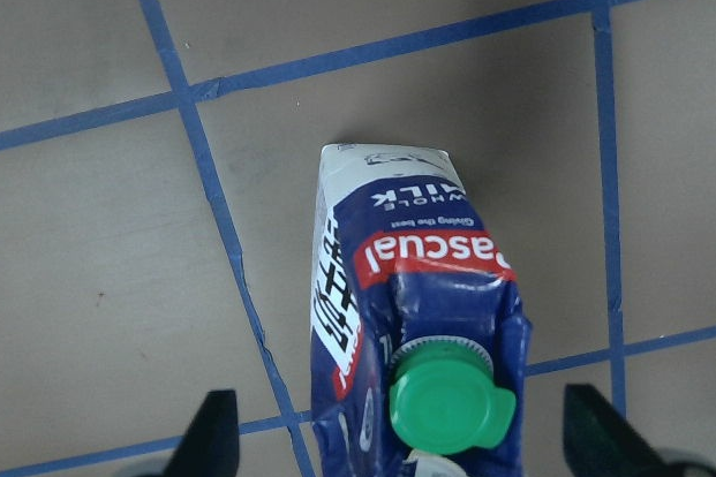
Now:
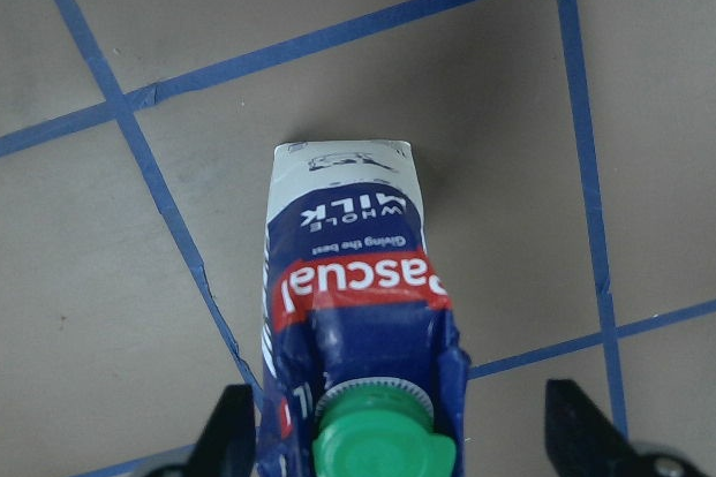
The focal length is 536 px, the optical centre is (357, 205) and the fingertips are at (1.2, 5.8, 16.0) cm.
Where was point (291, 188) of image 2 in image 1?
[353, 177]
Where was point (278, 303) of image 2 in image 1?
[363, 265]
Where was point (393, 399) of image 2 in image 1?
[462, 354]
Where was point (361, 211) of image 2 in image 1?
[430, 196]
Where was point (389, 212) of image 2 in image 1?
[456, 198]
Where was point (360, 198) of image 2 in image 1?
[426, 186]
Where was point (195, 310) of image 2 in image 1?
[228, 297]
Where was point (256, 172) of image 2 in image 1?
[302, 169]
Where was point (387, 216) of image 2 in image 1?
[455, 201]
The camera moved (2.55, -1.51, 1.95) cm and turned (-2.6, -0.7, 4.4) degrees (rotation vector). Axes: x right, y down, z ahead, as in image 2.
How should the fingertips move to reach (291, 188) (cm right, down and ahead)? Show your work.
In image 1: (353, 177)
Lens distortion: small
Without the rotation = (353, 177) rotated by (2.6, 0.7, -4.4) degrees = (356, 153)
Shift in x = 356 − 291 = 65 px
Pixels from centre = 356 − 357 = -1 px
Depth = (focal length × move right − pixels from centre × move ahead) / shift = (536 × 2.55 − (-1) × 1.95) / 65 = (1366.8 − (-1.95)) / 65 = 1368.75 / 65 = 21.1 cm
Right of the camera = (x − centre x) × depth / focal length = (291 − 357) × 21.1 / 536 = -2.6 cm
Down from the camera = (y − centre y) × depth / focal length = (188 − 205) × 21.1 / 536 = -0.7 cm
Offset = (right, down, depth) − fingertips = (-2.6, -0.7, 21.1) − (1.2, 5.8, 16.0) = (-3.8, -6.5, 5.1) cm
Between the fingers? no
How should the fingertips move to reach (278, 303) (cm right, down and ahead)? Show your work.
In image 1: (363, 265)
Lens distortion: small
Without the rotation = (363, 265) rotated by (2.6, 0.7, -4.4) degrees = (373, 240)
Shift in x = 373 − 278 = 95 px
Pixels from centre = 373 − 357 = 16 px
Depth = (focal length × move right − pixels from centre × move ahead) / shift = (536 × 2.55 − 16 × 1.95) / 95 = (1366.8 − 31.2) / 95 = 1335.6 / 95 = 14.1 cm
Right of the camera = (x − centre x) × depth / focal length = (278 − 357) × 14.1 / 536 = -2.1 cm
Down from the camera = (y − centre y) × depth / focal length = (303 − 205) × 14.1 / 536 = 2.6 cm
Offset = (right, down, depth) − fingertips = (-2.1, 2.6, 14.1) − (1.2, 5.8, 16.0) = (-3.3, -3.2, -1.9) cm
Between the fingers? no
